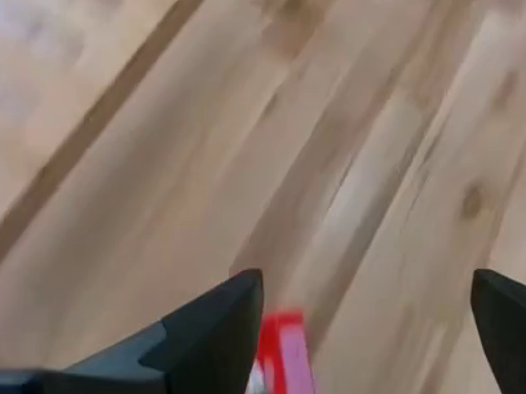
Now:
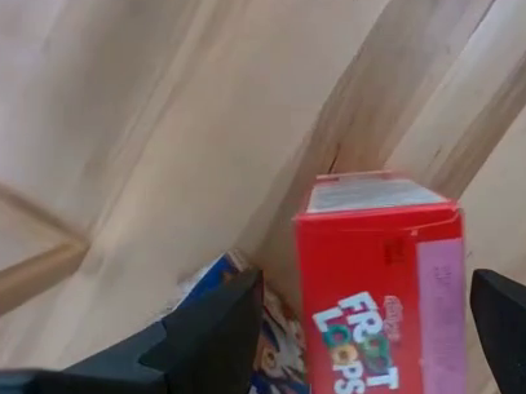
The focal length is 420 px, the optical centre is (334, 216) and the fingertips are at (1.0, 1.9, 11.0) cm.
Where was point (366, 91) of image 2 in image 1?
[262, 250]
